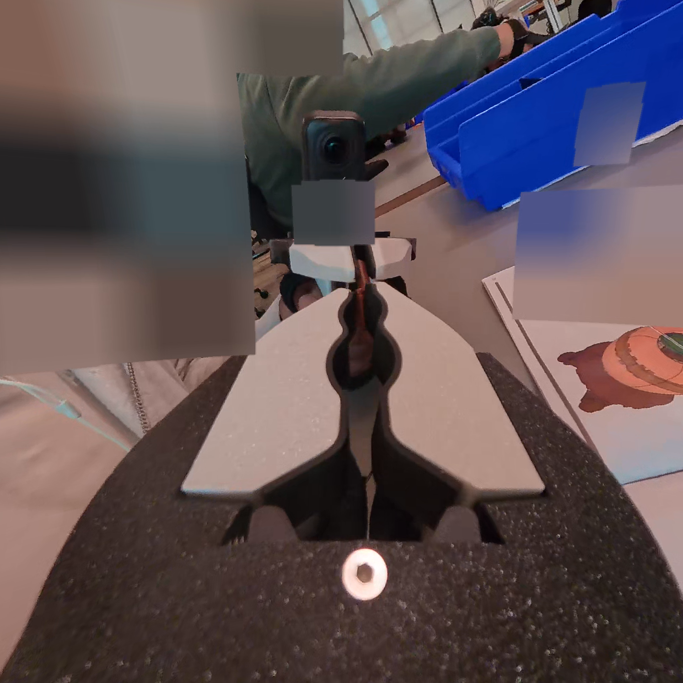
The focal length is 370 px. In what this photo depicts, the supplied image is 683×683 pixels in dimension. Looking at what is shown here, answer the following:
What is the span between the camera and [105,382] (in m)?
0.247

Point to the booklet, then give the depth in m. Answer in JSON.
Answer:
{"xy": [641, 427], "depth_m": 0.150}

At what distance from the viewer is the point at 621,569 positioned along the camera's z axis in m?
0.053

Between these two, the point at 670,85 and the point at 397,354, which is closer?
the point at 397,354

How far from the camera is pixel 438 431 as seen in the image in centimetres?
7.3

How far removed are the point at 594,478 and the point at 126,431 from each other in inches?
10.07

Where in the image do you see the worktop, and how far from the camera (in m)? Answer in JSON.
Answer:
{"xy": [427, 260], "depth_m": 0.392}

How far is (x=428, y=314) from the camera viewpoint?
107 millimetres

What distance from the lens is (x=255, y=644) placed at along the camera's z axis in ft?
0.152

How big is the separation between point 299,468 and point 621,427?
15.6 centimetres

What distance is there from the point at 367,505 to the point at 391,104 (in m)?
0.665

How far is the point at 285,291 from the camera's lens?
0.221 meters

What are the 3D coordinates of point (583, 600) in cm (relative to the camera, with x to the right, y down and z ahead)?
(3.1, 3.3, 4.7)

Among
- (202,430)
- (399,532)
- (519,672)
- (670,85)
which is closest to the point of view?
(519,672)

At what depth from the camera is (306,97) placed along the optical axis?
0.629m

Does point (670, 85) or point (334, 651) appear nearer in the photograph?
point (334, 651)

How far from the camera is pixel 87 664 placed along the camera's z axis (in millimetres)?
46

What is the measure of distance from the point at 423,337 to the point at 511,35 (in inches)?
31.03

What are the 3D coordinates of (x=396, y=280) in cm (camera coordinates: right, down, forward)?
(3.3, -3.6, 20.8)
